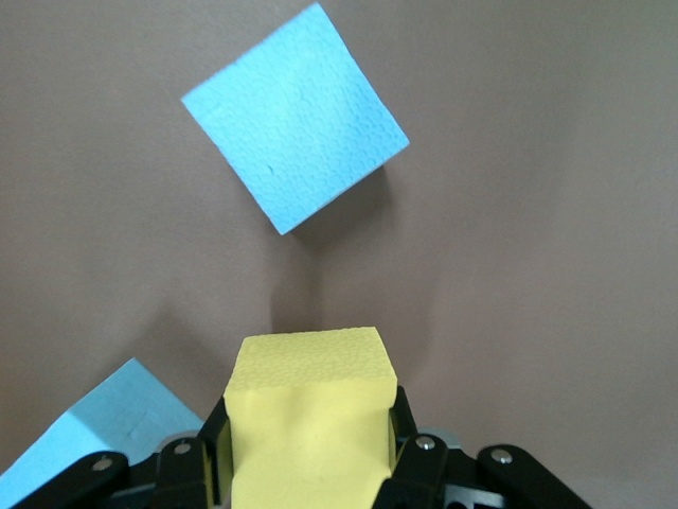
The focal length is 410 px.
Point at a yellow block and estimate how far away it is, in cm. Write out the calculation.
Pixel: (309, 397)
Opposite edges: (230, 418), (388, 418)
Size in the image = 388 - 230 = 158 px
True size ≈ 5.0 cm
Distance = focal length * true size / size in the image = 410 * 5.0 / 158 = 13.0 cm
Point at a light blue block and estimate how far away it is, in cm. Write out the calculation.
Pixel: (292, 113)
Opposite edges: (249, 51), (347, 188)
Size in the image = sqrt((347 - 249)^2 + (188 - 51)^2) = 168 px
True size ≈ 5.9 cm
Distance = focal length * true size / size in the image = 410 * 5.9 / 168 = 14.4 cm
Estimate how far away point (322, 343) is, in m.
0.164
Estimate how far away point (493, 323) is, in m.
0.219
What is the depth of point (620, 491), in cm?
23.5
